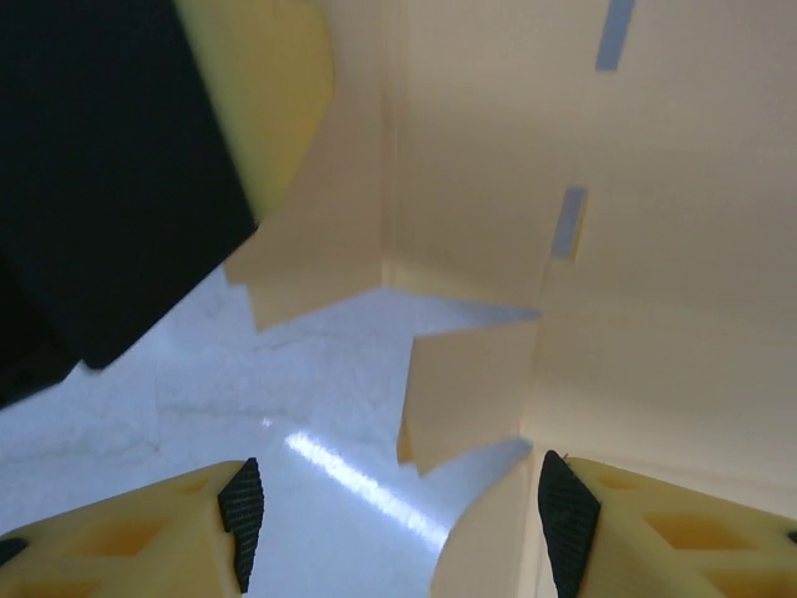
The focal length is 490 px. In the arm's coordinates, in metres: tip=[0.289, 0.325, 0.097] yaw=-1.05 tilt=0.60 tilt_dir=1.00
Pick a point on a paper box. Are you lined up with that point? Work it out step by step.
Paper box: pixel (643, 112)
Spot straight below the gripper: (471, 413)
Error right in the picture ≈ 0.050 m
Error up in the picture ≈ 0.079 m
Picture right, in the arm's axes = (cos(yaw), sin(yaw)) = (cos(-1.05), sin(-1.05)) = (0.498, -0.867)
Picture up, in the arm's axes = (-sin(yaw), cos(yaw)) = (0.867, 0.498)
Move = error right * picture right + error up * picture up = 0.050 * (0.498, -0.867) + 0.079 * (0.867, 0.498) = (0.093, -0.004) m
New position = tip + move = (0.289, 0.325) + (0.093, -0.004) = (0.382, 0.321) m
Distance to move = sqrt(0.093^2 + (-0.004)^2) = 0.093 m
Lined up (within 0.02 m)? 0.093 >= 0.02, so no
